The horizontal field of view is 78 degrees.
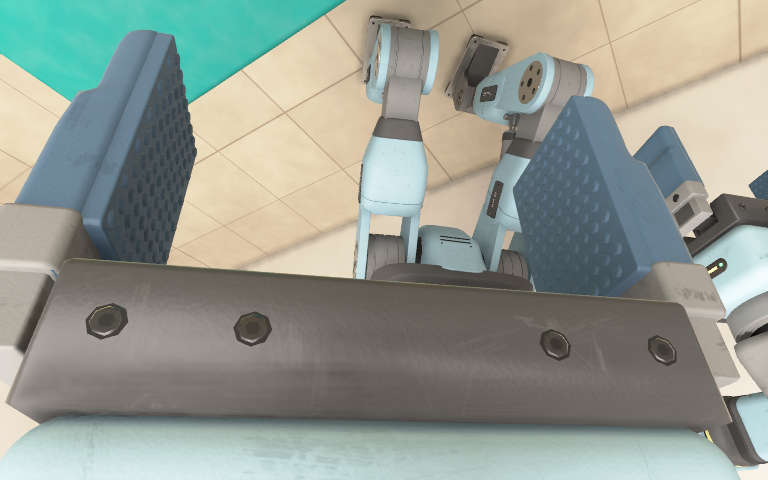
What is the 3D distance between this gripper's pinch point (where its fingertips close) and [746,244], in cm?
23.1

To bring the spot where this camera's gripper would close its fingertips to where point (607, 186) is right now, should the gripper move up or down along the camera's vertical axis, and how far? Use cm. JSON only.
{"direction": "down", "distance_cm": 1.9}

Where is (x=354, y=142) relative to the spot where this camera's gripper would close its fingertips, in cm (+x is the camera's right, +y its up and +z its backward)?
(-10.8, 33.6, -165.8)

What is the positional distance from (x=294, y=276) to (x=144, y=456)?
0.028 meters

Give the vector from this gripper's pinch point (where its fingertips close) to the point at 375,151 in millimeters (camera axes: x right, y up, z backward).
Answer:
(-15, 151, -846)

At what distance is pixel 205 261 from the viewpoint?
2.444 meters

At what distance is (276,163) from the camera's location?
1871mm

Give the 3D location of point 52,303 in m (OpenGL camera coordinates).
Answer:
(-0.042, -0.008, -0.059)

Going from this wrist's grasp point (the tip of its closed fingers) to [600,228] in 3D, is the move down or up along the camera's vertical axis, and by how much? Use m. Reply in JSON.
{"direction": "down", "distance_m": 0.028}

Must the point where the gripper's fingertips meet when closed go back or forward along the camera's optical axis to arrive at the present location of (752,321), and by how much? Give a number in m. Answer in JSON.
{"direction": "forward", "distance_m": 0.127}

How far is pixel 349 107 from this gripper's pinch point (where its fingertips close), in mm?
1588

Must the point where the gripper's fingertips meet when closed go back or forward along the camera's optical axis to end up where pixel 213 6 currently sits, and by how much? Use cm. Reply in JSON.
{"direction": "forward", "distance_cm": 46.4}

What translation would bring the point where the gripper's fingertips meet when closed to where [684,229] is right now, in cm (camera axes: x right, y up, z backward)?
(17.8, -2.5, -15.0)

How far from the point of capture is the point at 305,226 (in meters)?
2.210

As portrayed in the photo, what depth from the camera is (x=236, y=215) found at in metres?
2.136

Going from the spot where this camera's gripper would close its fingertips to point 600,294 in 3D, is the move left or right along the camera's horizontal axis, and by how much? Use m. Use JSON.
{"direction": "right", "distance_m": 0.049}

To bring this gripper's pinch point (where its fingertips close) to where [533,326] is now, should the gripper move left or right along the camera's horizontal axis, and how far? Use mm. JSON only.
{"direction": "right", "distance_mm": 25}

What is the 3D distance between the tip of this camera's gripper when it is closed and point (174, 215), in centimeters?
5.6

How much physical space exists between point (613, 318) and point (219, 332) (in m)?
0.059

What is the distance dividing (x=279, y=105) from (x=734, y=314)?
1.567 meters
